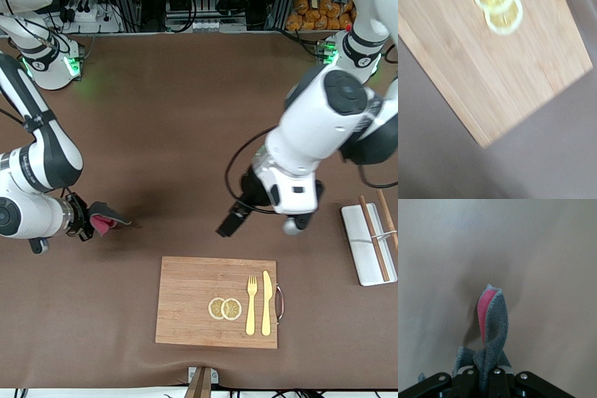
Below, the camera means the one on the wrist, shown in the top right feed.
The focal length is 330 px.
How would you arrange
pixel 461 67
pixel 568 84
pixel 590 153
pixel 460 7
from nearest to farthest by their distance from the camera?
1. pixel 460 7
2. pixel 461 67
3. pixel 568 84
4. pixel 590 153

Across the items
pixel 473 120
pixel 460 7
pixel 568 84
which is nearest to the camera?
pixel 460 7

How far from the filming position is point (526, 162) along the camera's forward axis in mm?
589

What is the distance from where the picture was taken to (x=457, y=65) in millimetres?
473

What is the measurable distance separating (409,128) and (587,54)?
1.043ft

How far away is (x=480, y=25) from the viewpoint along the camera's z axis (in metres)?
0.463

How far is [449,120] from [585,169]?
307 mm

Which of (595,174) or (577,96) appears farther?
(595,174)

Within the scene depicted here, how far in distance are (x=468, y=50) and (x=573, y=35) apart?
0.593 feet

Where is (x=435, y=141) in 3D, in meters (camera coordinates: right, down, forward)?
(-0.098, 0.066, 0.512)

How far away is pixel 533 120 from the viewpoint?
565 millimetres

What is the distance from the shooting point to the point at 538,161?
59.9 cm

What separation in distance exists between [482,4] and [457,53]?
0.253ft

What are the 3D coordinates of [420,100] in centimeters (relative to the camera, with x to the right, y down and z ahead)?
(-11.5, 0.2, 48.3)

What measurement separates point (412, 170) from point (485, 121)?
0.138m

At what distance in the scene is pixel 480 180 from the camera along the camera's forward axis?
566mm

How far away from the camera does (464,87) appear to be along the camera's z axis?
489 millimetres

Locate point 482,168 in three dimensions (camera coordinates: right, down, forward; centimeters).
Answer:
(-2.5, 11.9, 56.0)

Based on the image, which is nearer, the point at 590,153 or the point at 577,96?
the point at 577,96

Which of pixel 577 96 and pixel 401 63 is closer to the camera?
pixel 401 63

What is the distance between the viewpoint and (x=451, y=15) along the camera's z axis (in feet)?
1.455

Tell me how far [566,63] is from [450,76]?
19.9 cm

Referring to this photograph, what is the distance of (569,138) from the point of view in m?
0.607
